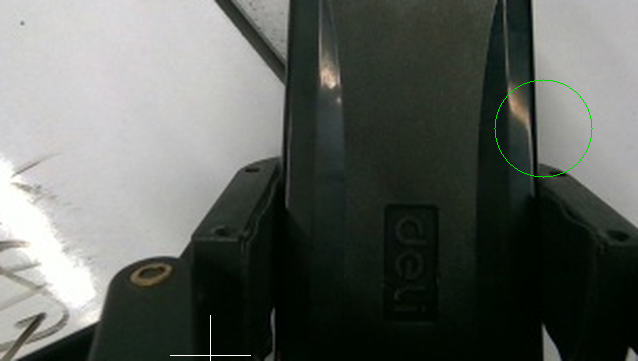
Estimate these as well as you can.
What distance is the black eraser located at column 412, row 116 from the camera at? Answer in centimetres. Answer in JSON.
{"answer_cm": 7.5}

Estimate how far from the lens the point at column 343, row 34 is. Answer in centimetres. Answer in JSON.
{"answer_cm": 7.9}

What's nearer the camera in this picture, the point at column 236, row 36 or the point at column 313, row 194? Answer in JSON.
{"answer": "point at column 313, row 194"}

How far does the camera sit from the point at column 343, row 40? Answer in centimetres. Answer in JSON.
{"answer_cm": 7.8}

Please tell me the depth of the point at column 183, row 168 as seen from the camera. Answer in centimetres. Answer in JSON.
{"answer_cm": 11.4}

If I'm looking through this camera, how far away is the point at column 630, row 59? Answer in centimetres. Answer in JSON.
{"answer_cm": 12.8}

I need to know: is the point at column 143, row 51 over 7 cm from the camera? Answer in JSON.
{"answer": true}

